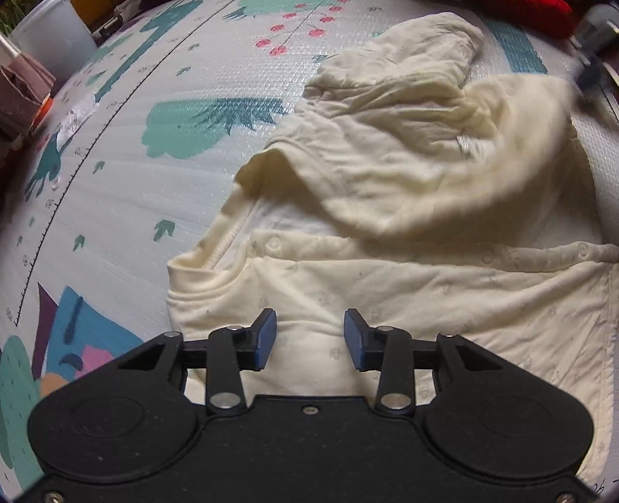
further back: the cream snap-front baby garment @ (387, 240) or the printed foam play mat @ (155, 217) = the printed foam play mat
the point at (195, 283) z-depth = 0.187 m
front-most of the point at (245, 297), the point at (142, 134) = the point at (245, 297)
depth difference (the point at (399, 366) farther than the point at (106, 405)) = 0.028 m
the point at (302, 146) distance from viewpoint = 0.194 m
